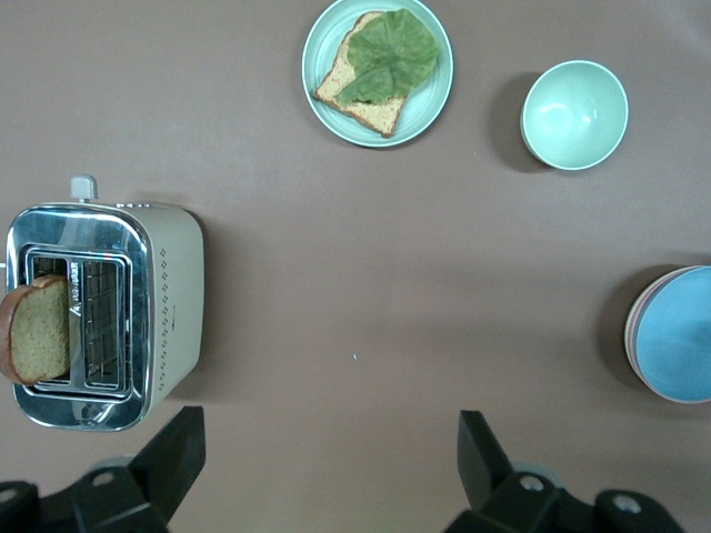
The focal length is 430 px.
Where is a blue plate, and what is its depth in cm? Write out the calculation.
Location: (426, 102)
Endpoints: (302, 73), (452, 73)
Apparent size = 452 − 302 = 150 px
Actual size ≈ 19.9 cm
Distance = focal length × actual size ÷ apparent size = 430 × 19.9 ÷ 150 = 57.0 cm
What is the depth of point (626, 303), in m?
0.630
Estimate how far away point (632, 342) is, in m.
0.600
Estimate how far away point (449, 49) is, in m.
0.563
